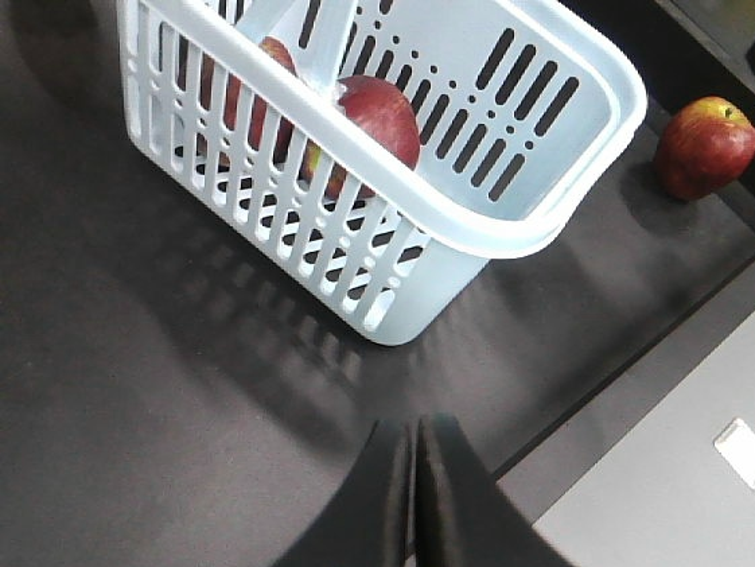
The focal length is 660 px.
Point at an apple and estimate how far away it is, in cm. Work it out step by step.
Position in the image: (707, 144)
Edges: (671, 118), (733, 180)
Size in pixels = sqrt((733 - 671)**2 + (180 - 118)**2) = 88 px
Physical size ~ 7.1 cm
Distance from the camera = focal length * physical size / size in pixels = 660 * 7.1 / 88 = 53.2 cm
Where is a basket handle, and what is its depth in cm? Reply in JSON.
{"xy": [327, 68], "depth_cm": 37.8}
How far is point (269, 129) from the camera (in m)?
0.31
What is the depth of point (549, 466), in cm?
31.8
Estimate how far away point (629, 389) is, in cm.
36.2
